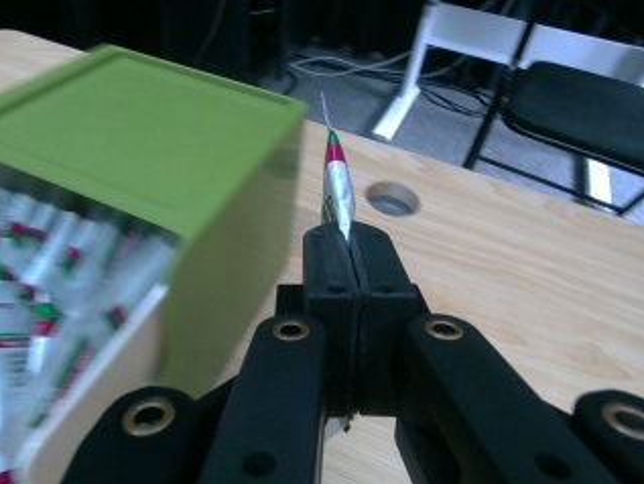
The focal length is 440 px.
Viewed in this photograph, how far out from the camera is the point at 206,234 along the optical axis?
0.551 ft

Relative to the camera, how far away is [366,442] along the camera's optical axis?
24.5 cm

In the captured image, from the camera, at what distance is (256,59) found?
5.799 ft

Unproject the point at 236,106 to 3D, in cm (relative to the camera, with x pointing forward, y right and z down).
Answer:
(24.1, -4.7, -7.4)

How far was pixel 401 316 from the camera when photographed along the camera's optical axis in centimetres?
8.2

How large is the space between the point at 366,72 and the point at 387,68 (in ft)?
0.32

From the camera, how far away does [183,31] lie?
1.40 m

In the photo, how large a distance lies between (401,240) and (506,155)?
4.675 ft

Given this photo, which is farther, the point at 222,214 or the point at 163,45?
the point at 163,45

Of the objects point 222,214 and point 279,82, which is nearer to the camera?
point 222,214

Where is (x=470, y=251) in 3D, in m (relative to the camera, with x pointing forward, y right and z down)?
(0.368, 0.121, 0.008)

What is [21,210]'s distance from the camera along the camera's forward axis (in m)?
0.20

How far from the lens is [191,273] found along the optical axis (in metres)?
0.17

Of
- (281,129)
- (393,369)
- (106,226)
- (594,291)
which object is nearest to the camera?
(393,369)

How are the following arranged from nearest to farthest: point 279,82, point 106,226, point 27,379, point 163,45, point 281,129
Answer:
point 27,379 < point 106,226 < point 281,129 < point 163,45 < point 279,82

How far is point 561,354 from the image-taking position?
30.8 centimetres

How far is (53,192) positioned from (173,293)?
0.367 feet

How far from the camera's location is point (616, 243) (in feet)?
1.32

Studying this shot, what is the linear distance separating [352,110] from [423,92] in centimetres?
38.4

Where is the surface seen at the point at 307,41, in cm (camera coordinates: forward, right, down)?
(213.4, -7.1, -97.0)

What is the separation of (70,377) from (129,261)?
0.05 metres

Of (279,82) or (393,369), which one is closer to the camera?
(393,369)

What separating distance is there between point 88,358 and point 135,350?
0.02 m
